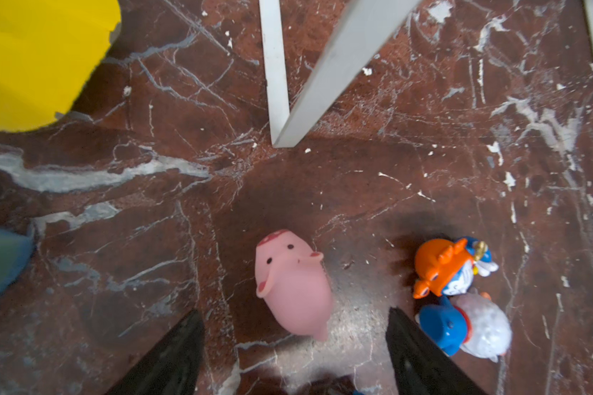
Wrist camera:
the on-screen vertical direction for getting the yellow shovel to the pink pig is down
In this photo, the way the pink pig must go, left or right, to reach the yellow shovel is left.
